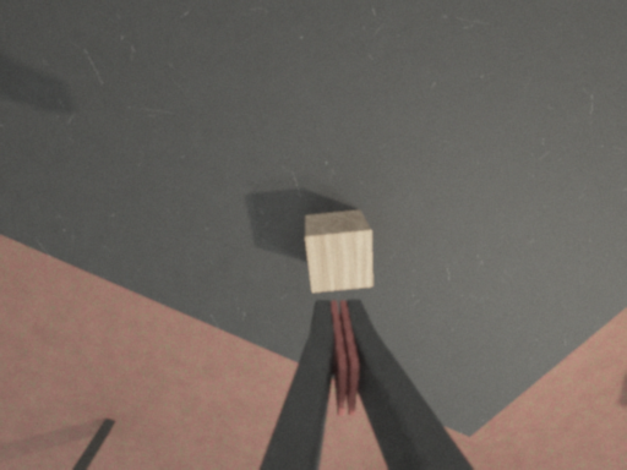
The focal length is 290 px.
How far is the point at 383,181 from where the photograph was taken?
0.847 feet

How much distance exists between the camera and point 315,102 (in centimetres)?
23.2

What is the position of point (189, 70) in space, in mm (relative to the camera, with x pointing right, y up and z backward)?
(-94, 125, -222)

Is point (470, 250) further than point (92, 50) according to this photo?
Yes

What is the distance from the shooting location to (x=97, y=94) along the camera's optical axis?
0.227 meters

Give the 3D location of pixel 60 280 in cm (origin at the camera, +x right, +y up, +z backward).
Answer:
(-88.2, -16.0, -102.1)

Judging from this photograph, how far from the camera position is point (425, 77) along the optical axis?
227 mm

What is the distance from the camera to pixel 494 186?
26.2 cm

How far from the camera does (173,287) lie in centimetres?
29.6

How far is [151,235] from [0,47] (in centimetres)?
16.9

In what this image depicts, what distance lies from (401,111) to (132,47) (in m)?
0.208

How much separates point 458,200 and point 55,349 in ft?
4.950

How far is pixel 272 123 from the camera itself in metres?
0.238

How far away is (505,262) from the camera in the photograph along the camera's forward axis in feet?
0.957

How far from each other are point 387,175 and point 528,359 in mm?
285

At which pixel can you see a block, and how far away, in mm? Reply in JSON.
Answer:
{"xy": [338, 251], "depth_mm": 228}

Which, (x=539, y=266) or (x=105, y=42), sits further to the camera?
(x=539, y=266)

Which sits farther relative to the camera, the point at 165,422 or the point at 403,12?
the point at 165,422
